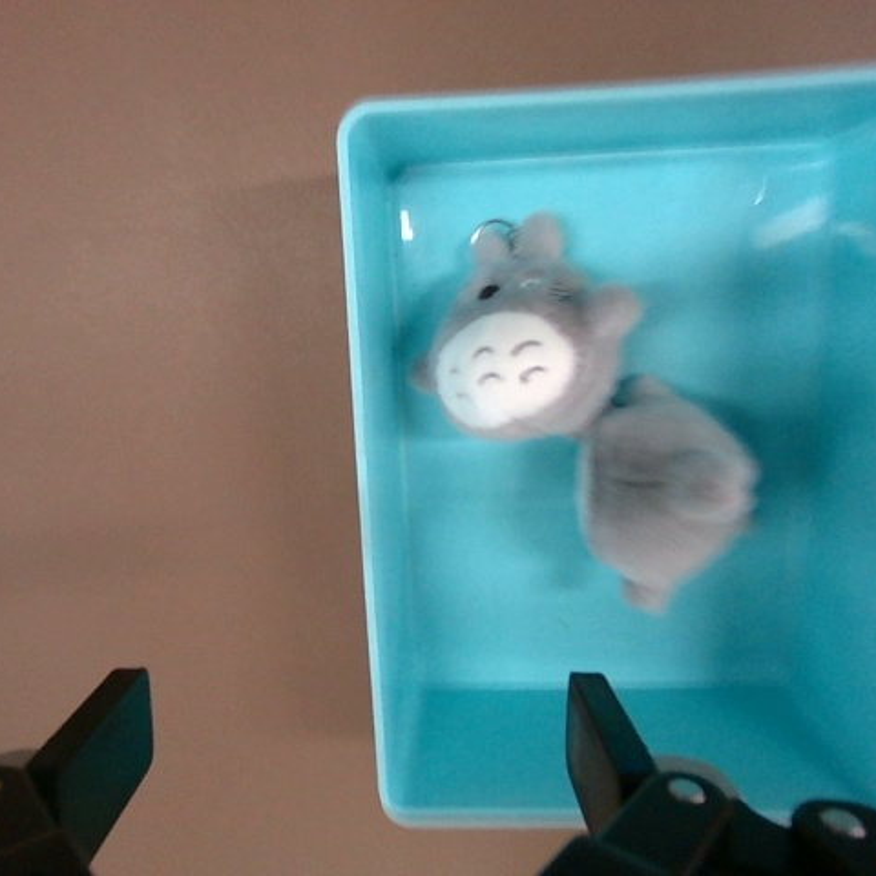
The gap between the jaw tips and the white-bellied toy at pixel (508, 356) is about 18.8 centimetres.
